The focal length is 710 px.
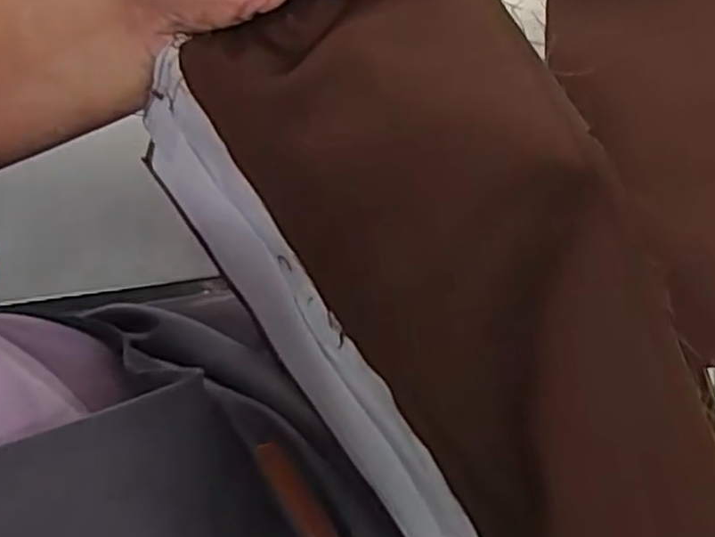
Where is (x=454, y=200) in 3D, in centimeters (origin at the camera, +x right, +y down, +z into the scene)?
(3.0, -2.1, 21.6)

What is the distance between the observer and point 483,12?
227 mm

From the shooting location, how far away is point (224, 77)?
0.266m

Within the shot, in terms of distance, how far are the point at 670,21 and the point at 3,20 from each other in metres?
0.283

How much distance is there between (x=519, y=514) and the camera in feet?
0.799

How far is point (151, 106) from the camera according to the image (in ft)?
1.055

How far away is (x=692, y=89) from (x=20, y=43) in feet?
0.913

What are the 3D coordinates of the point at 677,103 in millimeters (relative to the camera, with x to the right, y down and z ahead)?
(139, -71, 282)

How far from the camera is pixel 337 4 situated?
0.865 ft

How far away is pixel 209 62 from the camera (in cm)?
27.2

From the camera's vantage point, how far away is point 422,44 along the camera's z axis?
0.749ft

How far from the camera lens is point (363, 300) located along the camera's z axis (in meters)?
0.250

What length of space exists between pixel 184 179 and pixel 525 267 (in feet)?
0.590

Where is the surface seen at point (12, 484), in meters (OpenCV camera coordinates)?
(-0.076, 0.047, 0.203)

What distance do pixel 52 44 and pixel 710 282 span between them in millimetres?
272

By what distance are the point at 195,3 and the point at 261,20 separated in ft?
0.076

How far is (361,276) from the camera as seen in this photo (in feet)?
0.798
